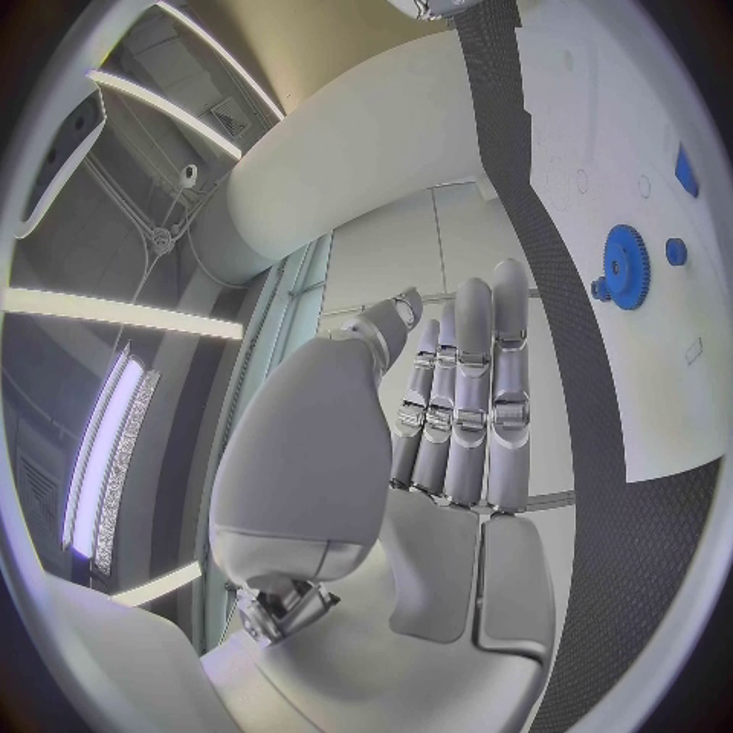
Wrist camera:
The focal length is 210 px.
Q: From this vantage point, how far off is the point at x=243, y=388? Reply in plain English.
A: It's roughly 137.3 cm from the lens.
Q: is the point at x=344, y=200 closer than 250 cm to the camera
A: Yes
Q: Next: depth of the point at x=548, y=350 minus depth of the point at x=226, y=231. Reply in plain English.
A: I'd say -41.1 cm.
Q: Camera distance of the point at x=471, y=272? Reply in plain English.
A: 106.3 cm from the camera.
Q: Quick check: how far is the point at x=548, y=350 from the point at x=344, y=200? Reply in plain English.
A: It's about 136.3 cm.
